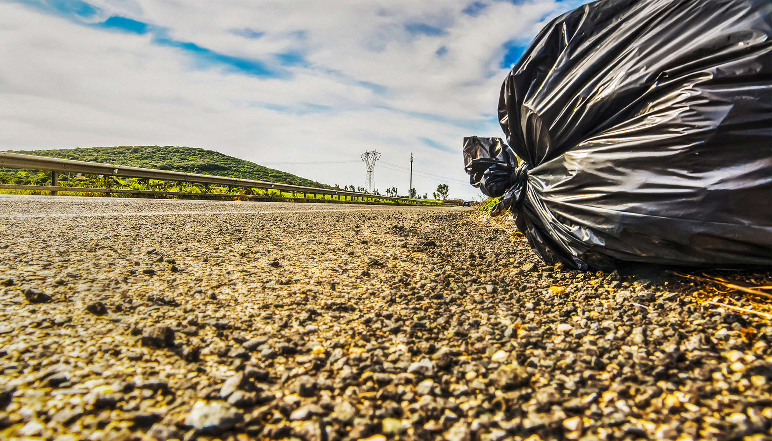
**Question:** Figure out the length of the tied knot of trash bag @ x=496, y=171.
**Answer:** About 13.0 cm.

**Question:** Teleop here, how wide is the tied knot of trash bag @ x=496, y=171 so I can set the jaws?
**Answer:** I'd estimate 7.5 cm.

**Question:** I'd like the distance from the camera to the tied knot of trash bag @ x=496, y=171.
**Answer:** 60.5 cm, roughly.

